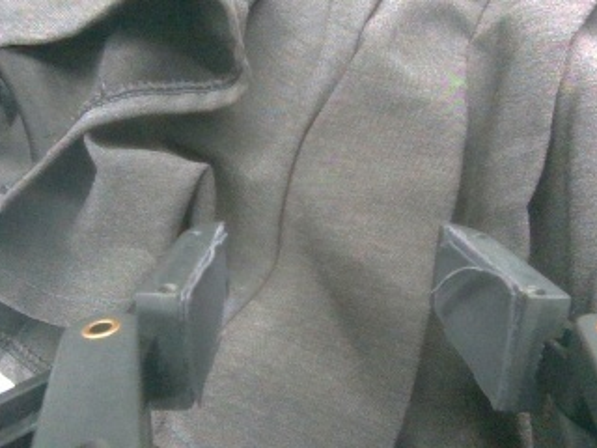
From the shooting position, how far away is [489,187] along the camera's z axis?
5.01 inches

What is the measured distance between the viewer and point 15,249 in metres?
0.150

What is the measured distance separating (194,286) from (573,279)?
0.306 ft

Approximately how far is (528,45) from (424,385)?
118 mm

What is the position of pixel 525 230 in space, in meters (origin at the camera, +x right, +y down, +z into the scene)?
(0.064, 0.002, 0.114)

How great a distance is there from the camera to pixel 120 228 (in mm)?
147

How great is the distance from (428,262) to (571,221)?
4.0 centimetres

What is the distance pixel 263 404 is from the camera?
133mm

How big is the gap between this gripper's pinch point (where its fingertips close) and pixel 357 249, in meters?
0.028

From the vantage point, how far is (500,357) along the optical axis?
0.073 meters

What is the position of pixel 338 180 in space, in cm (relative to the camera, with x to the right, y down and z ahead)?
(1.4, -1.6, 14.6)

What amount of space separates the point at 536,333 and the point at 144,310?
0.067 metres

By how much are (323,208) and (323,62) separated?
5.8 cm

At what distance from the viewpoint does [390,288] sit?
131 mm

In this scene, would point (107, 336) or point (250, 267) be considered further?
point (250, 267)

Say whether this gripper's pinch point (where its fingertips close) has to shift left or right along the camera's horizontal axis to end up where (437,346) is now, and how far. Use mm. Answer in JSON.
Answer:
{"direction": "right", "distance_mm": 36}

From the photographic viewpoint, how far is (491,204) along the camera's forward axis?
0.411 ft

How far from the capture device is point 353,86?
5.89 inches

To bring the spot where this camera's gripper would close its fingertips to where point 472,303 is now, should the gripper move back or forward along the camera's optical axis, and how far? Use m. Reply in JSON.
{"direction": "back", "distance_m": 0.029}

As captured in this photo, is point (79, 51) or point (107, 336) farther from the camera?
point (79, 51)

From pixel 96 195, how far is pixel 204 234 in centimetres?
7.4

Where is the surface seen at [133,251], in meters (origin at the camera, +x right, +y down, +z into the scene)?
(-0.059, 0.010, 0.144)

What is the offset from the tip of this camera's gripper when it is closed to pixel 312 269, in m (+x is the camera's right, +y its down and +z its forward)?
(-0.003, 0.008, 0.032)

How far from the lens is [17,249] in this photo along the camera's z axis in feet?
0.493

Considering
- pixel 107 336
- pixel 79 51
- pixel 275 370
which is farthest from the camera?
pixel 79 51

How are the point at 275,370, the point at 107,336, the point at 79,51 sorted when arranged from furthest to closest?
the point at 79,51 > the point at 275,370 > the point at 107,336
